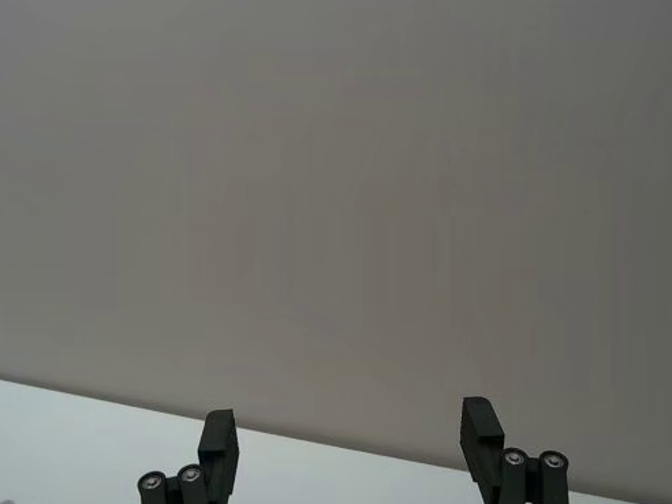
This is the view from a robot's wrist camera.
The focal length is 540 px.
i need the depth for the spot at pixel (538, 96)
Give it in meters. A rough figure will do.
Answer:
It's roughly 0.31 m from the lens.
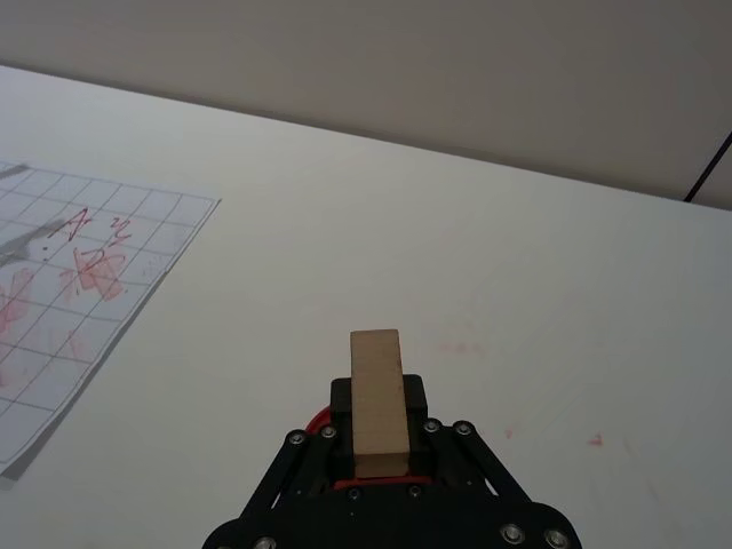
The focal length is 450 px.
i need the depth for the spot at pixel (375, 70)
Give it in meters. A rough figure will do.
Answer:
It's roughly 0.34 m from the lens.
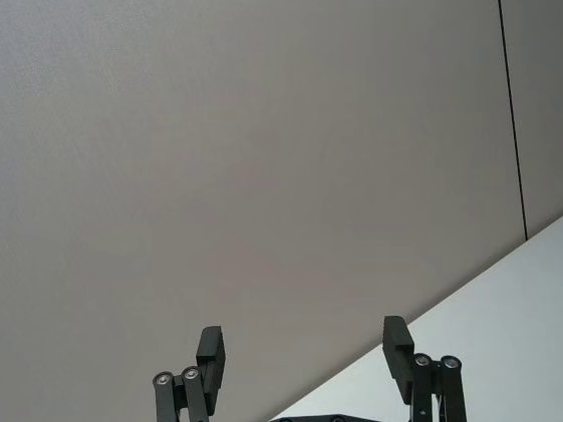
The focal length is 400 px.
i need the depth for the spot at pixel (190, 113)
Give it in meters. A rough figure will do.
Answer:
It's roughly 0.30 m from the lens.
